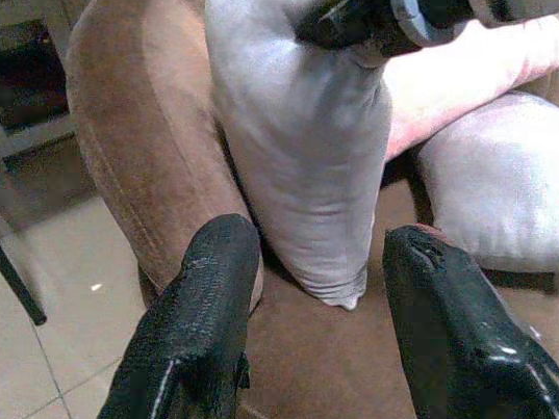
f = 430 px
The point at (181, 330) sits 0.06 metres from the camera.
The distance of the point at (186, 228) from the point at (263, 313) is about 0.19 metres.
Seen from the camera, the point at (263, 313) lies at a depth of 0.55 metres.
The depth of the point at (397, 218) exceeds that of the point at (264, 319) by 0.11 metres.
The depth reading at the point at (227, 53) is 0.38 metres.
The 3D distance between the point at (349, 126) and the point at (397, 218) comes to 0.31 metres.
